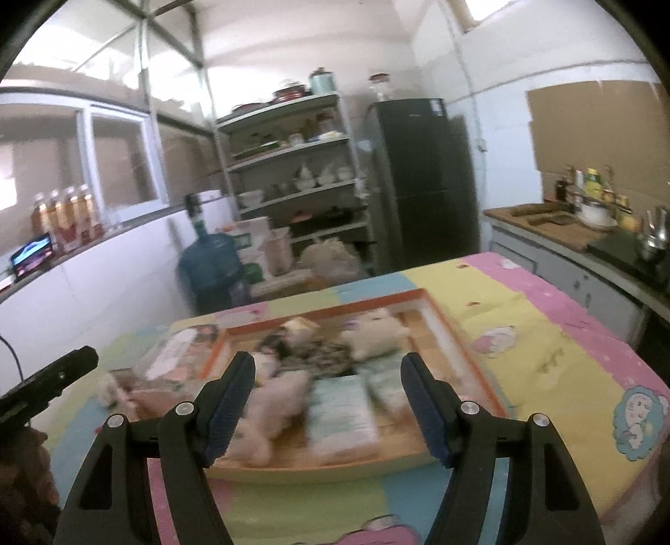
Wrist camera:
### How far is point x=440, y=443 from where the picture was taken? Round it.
about 0.06 metres

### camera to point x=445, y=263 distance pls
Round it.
about 0.48 metres

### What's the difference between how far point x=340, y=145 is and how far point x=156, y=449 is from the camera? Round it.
about 1.96 metres

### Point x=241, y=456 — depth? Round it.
about 0.16 metres

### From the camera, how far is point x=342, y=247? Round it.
about 1.17 metres

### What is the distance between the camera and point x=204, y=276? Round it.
about 1.01 metres

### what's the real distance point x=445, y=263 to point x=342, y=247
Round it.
about 0.72 metres

